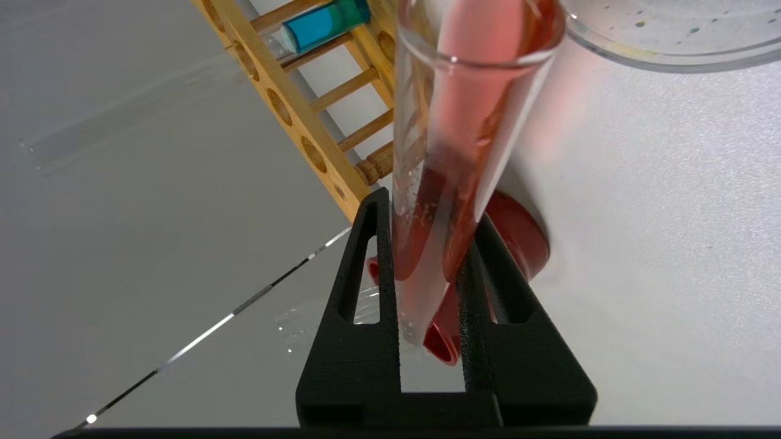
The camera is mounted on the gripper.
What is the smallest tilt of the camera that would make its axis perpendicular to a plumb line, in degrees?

17

